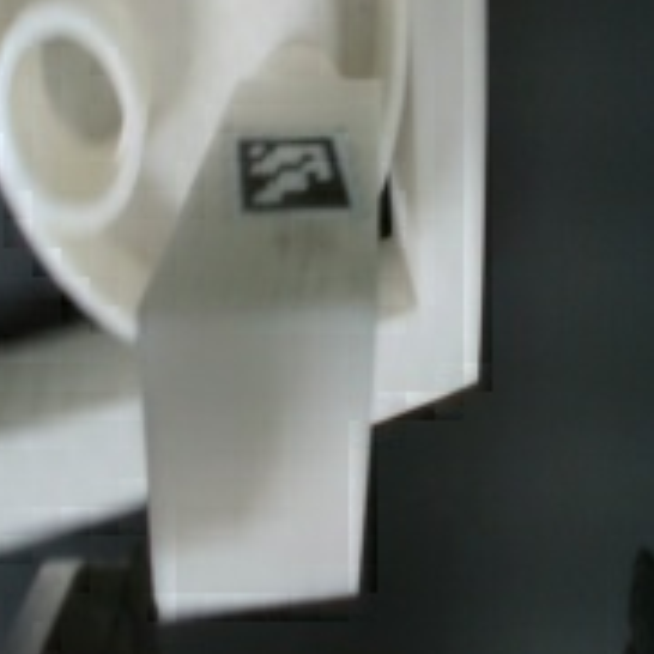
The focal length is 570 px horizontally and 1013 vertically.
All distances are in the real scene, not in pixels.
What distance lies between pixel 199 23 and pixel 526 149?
0.358 ft

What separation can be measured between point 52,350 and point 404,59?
11.5 cm

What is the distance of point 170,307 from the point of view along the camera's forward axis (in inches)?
3.30

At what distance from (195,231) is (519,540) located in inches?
7.42

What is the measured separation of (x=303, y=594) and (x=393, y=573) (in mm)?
137

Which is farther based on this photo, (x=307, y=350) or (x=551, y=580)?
(x=551, y=580)

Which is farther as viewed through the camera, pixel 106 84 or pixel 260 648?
pixel 260 648

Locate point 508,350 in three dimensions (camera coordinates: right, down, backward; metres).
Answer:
(0.069, 0.005, -0.212)

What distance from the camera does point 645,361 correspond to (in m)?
0.226

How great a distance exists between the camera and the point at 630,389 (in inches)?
9.02

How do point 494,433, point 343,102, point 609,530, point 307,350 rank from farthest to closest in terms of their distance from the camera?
point 609,530 > point 494,433 > point 343,102 > point 307,350

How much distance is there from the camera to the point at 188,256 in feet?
0.302

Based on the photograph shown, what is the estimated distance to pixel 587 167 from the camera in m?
0.196

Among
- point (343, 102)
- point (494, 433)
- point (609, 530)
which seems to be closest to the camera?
point (343, 102)

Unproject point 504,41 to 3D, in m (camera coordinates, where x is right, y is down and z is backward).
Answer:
(0.057, -0.051, -0.177)

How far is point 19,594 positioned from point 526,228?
0.191 metres

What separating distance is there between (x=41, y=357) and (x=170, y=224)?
0.149ft

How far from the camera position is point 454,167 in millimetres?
153

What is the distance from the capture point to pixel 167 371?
0.086 meters

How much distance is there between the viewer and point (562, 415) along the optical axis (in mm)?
226

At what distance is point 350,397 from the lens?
0.092 metres

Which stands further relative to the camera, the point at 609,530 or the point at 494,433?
the point at 609,530

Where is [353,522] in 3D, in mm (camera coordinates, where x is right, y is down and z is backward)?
(5, 19, -100)
